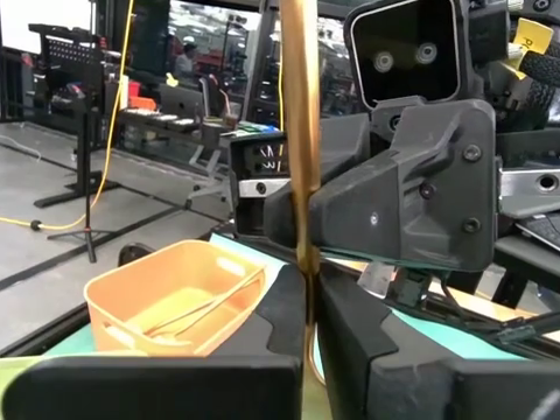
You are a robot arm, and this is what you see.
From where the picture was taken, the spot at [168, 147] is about 395 centimetres away.
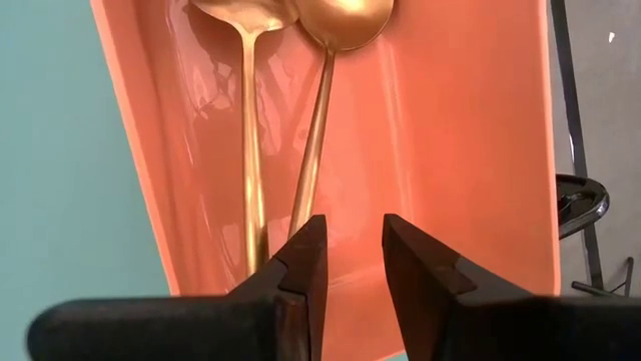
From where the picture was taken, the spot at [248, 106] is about 15 centimetres away.
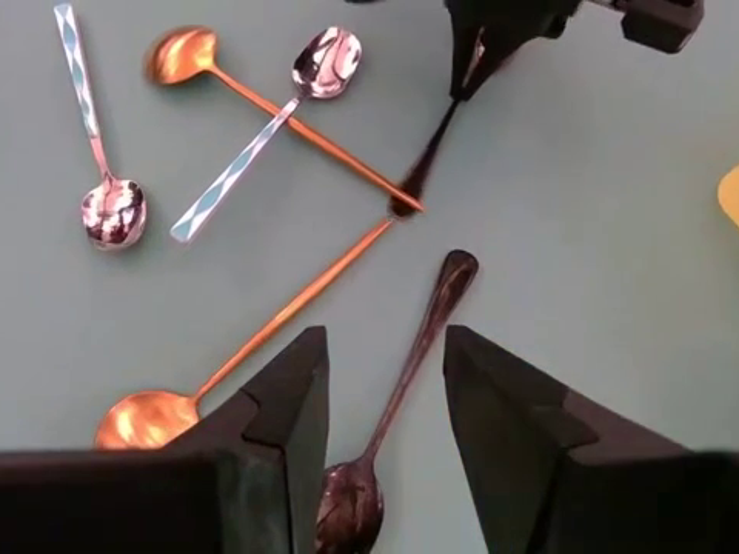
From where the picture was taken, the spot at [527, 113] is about 34 centimetres away.
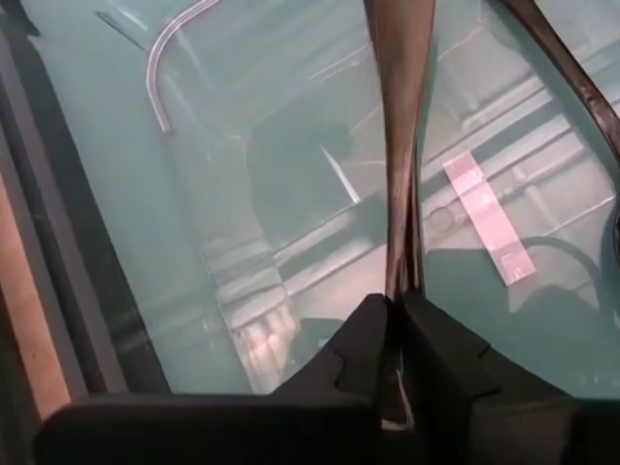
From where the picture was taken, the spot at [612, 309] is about 10 centimetres away.
